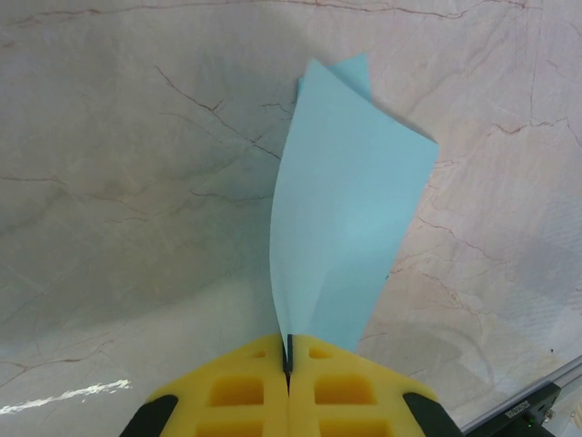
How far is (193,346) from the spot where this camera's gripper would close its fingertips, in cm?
3.8

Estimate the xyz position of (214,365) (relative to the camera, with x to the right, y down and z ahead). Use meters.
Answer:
(-0.015, 0.030, 0.073)

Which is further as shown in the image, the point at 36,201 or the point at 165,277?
the point at 165,277

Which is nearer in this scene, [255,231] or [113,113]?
[113,113]

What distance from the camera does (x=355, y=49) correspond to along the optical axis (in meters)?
0.104

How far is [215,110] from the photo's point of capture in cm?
9.0

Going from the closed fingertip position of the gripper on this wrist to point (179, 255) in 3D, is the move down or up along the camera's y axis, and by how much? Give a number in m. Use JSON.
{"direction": "up", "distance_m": 0.025}

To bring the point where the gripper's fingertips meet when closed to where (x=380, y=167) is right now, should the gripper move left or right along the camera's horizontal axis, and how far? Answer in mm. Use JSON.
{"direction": "right", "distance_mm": 33}

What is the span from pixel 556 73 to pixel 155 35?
0.181 metres

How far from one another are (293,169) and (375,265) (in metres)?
0.062

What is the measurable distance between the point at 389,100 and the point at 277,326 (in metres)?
0.088

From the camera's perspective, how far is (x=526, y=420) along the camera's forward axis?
355 mm

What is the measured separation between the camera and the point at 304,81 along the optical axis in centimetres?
10.0

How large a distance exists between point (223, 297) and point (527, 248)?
0.208 m

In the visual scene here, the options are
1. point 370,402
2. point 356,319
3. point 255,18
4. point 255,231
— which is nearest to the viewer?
point 370,402

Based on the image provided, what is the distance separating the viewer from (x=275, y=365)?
7.3 centimetres

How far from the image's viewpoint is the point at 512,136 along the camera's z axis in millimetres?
167

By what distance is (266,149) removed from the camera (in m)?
0.102

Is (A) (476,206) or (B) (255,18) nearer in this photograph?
(B) (255,18)

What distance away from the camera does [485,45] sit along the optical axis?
13.3 centimetres

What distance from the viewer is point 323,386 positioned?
7.0 centimetres

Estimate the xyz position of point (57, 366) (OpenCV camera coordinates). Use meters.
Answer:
(-0.060, 0.039, 0.094)

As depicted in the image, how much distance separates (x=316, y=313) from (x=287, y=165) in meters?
0.063

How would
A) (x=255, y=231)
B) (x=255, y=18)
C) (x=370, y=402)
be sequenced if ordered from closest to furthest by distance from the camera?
(x=370, y=402) < (x=255, y=18) < (x=255, y=231)

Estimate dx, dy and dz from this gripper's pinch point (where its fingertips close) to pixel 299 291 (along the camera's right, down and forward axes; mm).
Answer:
(4, -9, 37)

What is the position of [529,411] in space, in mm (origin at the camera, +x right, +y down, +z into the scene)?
(249, 196, 361)
